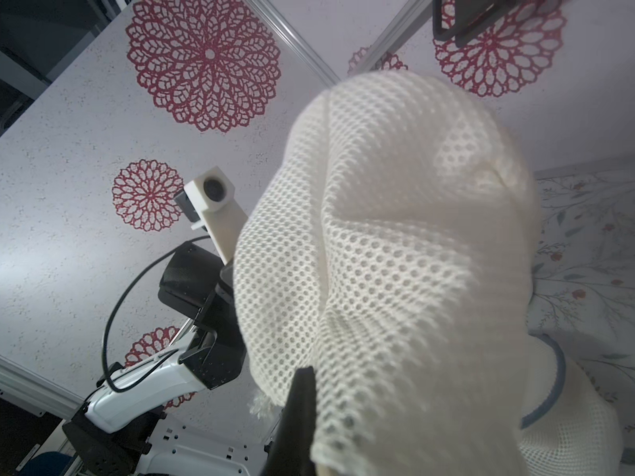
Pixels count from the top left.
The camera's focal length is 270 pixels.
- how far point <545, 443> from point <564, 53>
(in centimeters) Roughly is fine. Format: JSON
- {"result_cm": 53}
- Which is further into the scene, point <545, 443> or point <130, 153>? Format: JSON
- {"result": "point <130, 153>"}
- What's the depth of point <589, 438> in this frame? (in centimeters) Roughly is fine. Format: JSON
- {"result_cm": 29}
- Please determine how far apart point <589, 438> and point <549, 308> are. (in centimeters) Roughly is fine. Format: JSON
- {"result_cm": 17}
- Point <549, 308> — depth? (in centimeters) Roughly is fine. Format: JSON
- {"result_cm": 41}
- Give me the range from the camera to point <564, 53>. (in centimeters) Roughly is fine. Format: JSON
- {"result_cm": 42}
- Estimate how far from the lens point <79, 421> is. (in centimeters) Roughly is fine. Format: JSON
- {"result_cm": 36}
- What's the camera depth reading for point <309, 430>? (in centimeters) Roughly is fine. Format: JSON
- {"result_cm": 7}
